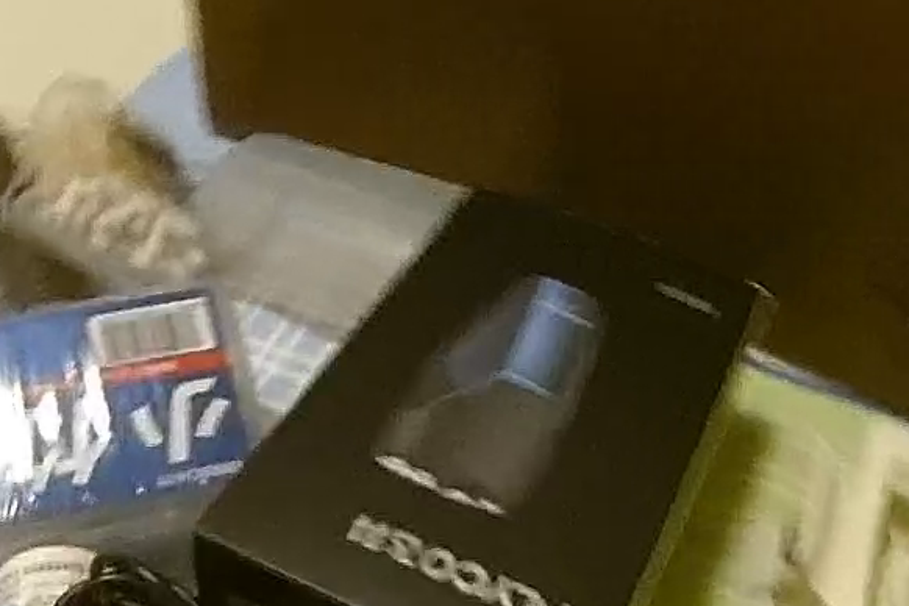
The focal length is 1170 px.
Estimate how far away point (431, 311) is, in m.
0.252
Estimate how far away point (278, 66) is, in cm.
32.5
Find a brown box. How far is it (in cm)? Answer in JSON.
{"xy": [820, 5], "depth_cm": 21.9}
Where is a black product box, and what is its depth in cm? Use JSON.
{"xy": [430, 563], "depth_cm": 20.8}
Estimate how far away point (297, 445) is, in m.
0.227
